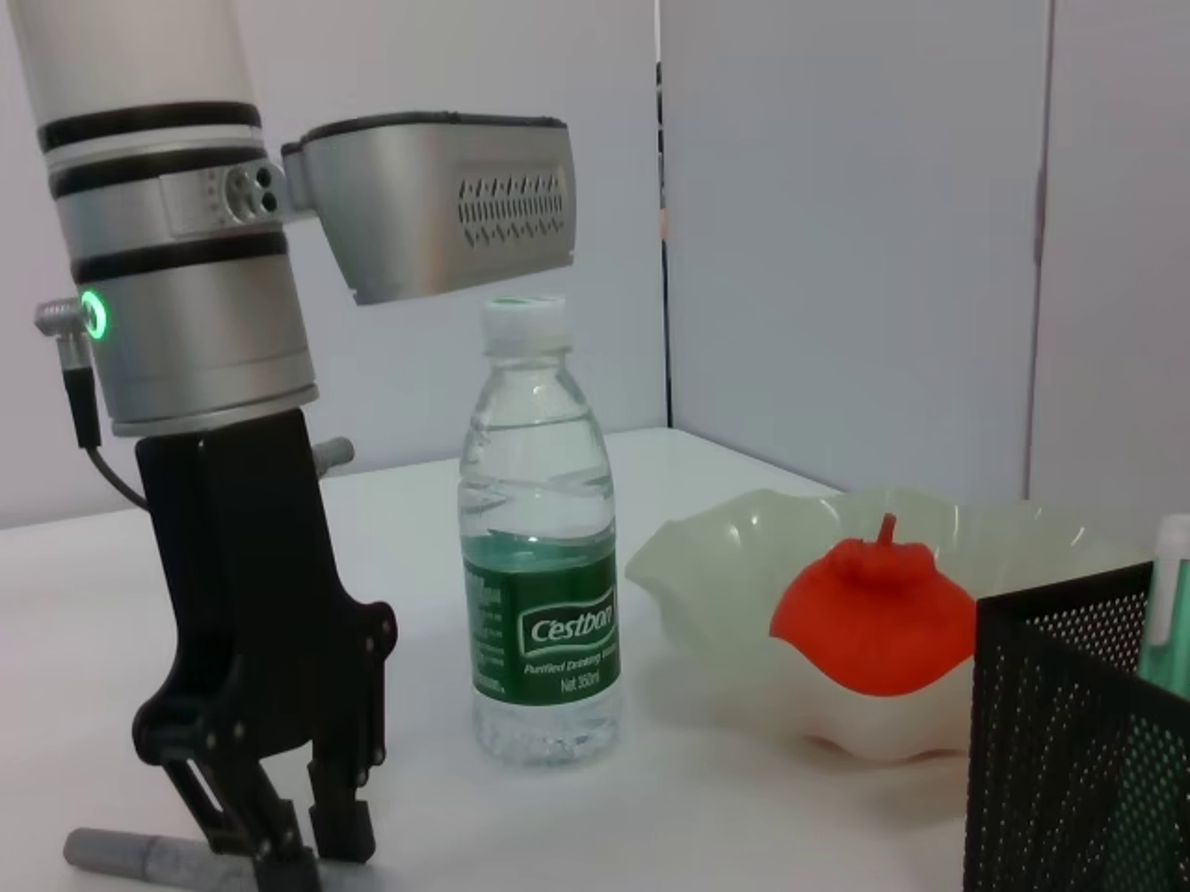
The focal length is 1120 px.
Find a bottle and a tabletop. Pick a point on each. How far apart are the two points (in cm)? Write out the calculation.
Bottle: at (540, 578), depth ≈ 41.0 cm
Tabletop: at (112, 772), depth ≈ 44.6 cm
Gap across the image ≈ 18.7 cm
Depth gap = 44.6 − 41.0 = 3.6 cm
Distance = √(gap across the image² + depth gap²) = √(18.7² + 3.6²) = 19.0 cm
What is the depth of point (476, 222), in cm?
29.1
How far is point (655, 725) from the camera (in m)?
0.463
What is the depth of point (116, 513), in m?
0.778
